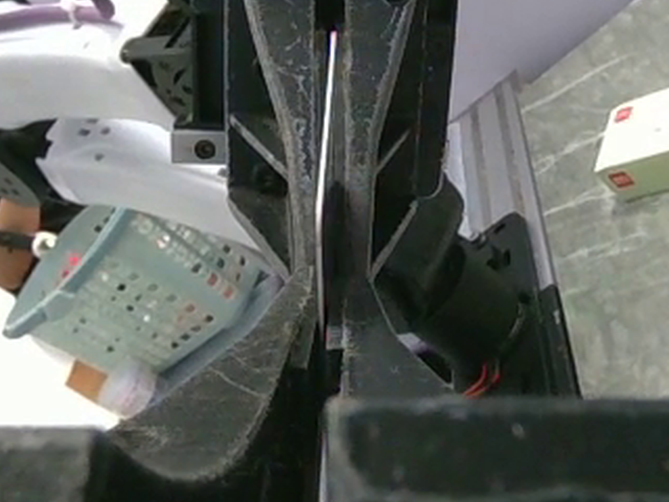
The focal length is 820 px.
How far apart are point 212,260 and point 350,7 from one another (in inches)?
28.18

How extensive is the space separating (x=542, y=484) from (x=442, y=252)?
17.17 inches

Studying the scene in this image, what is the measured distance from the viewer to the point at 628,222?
50.4 cm

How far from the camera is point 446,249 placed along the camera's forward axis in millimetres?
468

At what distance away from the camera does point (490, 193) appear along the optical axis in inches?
25.59

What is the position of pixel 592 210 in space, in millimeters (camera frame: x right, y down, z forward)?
(171, -27, 538)

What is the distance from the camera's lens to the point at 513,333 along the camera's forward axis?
0.50m

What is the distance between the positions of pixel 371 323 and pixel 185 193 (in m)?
0.39

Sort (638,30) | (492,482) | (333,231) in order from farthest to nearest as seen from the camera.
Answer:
1. (638,30)
2. (333,231)
3. (492,482)

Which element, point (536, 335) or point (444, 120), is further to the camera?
point (536, 335)

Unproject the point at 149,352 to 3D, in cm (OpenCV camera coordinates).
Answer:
(-20.6, 11.1, 93.7)

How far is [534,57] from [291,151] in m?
0.59

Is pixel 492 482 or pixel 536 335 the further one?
pixel 536 335

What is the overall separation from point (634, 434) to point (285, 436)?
0.150 feet

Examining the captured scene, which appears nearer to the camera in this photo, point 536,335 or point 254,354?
point 254,354

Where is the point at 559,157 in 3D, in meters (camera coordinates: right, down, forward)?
(0.168, -0.070, 0.605)

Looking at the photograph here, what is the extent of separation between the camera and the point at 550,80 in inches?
26.79

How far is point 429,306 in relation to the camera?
476 millimetres

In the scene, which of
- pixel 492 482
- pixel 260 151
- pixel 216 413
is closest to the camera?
pixel 492 482

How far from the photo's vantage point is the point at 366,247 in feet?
0.54

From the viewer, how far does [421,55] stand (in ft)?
0.68

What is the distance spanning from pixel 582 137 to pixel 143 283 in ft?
1.58

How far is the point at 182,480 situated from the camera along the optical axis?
0.04m
